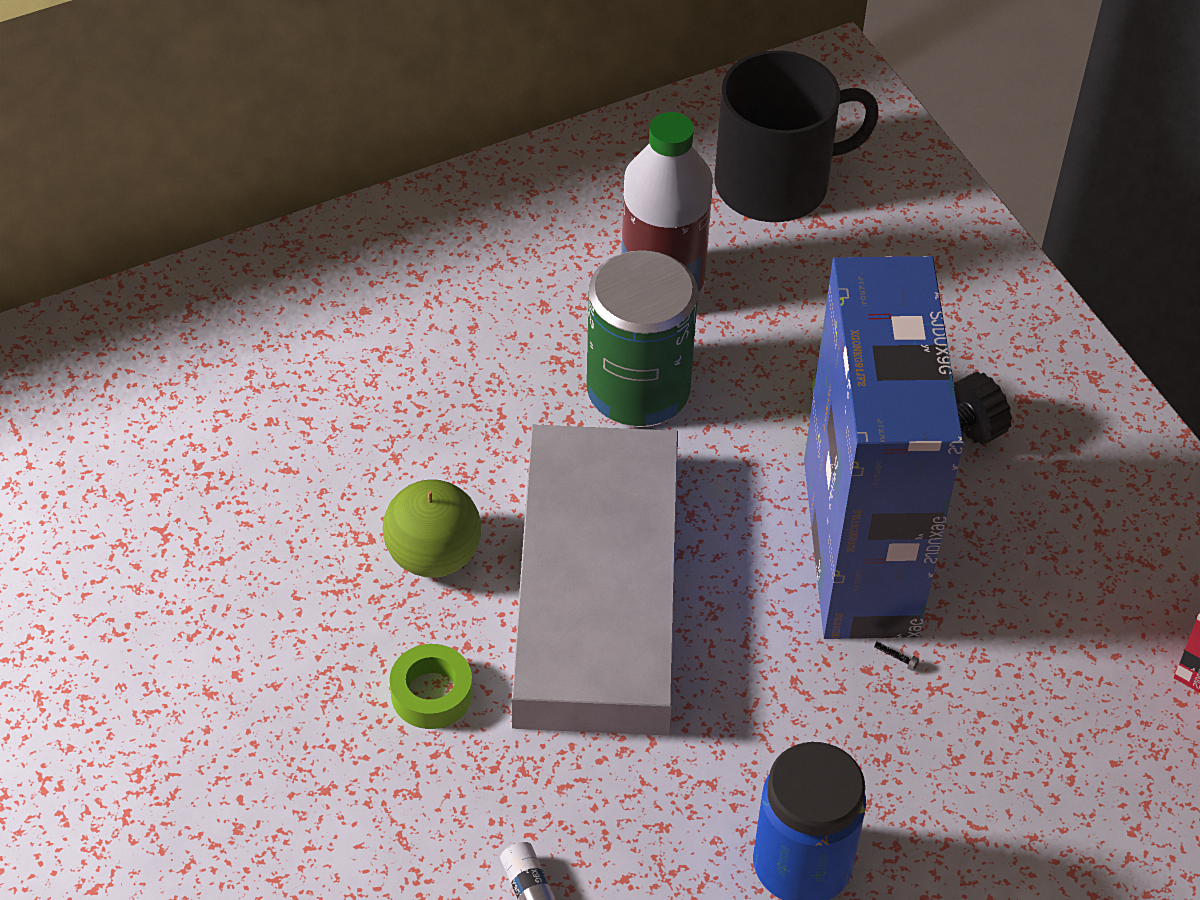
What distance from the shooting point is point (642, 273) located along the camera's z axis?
63.61 inches

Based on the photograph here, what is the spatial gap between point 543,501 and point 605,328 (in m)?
0.124

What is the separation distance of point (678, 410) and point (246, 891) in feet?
1.512

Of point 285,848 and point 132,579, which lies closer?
point 285,848

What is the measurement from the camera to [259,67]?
65.74 inches

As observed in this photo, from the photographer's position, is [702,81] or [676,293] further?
[702,81]

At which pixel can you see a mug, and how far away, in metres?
(781, 159), 1.744 metres

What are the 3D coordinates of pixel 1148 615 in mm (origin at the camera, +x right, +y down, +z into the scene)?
(365, 110, 1585)

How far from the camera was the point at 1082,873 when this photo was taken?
1.467 meters

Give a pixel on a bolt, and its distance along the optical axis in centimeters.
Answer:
(898, 655), 155.5 centimeters

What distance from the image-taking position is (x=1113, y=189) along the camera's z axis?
2187mm

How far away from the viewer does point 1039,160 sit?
315.5 cm

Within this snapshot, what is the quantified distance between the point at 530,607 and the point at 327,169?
1.394ft

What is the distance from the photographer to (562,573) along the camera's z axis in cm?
155.2

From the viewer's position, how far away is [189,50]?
64.10 inches

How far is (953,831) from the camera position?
1483 mm

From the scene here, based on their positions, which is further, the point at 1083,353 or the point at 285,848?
the point at 1083,353

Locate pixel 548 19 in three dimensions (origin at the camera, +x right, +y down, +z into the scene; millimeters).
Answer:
(-38, -320, 1770)

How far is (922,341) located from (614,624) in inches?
10.64
